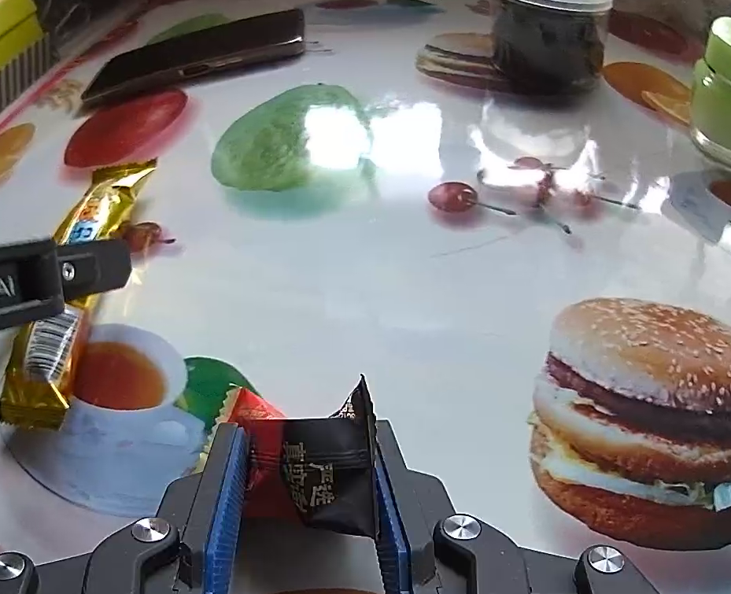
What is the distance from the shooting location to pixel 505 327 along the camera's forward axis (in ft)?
0.491

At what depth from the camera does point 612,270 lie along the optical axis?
0.159 meters

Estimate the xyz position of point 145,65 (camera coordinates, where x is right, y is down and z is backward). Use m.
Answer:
(-0.150, -0.166, -0.289)

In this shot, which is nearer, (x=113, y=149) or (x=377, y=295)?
(x=377, y=295)

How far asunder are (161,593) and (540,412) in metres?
0.110

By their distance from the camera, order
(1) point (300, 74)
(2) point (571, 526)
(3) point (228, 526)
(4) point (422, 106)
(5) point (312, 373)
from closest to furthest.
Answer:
(3) point (228, 526), (2) point (571, 526), (5) point (312, 373), (4) point (422, 106), (1) point (300, 74)

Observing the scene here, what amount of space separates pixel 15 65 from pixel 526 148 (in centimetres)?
45.9

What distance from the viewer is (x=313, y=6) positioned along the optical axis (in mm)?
341

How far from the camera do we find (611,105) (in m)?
0.223

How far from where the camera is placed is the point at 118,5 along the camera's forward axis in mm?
464

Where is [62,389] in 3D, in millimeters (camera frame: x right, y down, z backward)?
(-98, 30, -134)

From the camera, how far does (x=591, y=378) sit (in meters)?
0.136

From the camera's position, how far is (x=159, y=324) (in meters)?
0.163

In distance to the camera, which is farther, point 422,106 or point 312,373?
point 422,106

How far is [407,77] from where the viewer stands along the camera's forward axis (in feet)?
0.815

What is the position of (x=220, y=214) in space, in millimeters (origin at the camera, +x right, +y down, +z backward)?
(-60, -35, -194)

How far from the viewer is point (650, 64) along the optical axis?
0.254 metres

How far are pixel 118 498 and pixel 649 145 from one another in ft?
0.872

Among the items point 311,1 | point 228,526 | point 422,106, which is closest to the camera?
point 228,526

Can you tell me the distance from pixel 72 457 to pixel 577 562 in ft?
0.487

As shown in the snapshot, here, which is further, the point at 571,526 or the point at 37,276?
the point at 571,526

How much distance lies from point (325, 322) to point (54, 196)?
180 millimetres

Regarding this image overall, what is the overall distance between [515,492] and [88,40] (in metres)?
0.539
